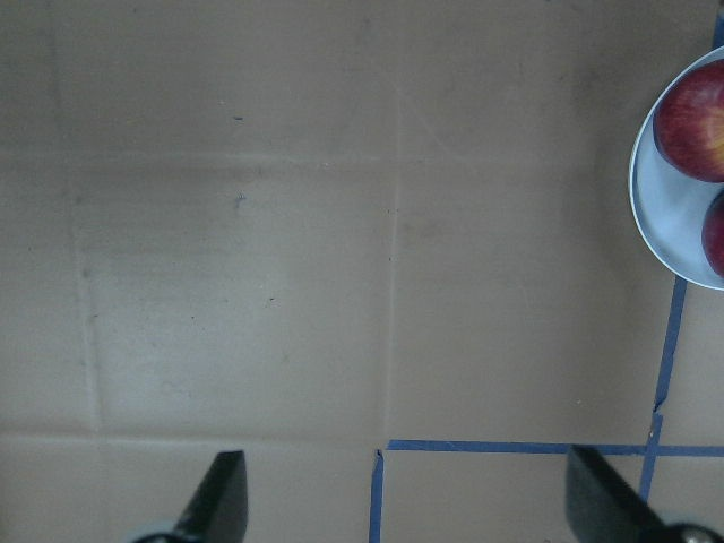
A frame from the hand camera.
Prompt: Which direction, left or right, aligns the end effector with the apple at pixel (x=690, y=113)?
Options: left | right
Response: right

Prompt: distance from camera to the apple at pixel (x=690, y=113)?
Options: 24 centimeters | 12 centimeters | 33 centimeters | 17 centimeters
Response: 33 centimeters

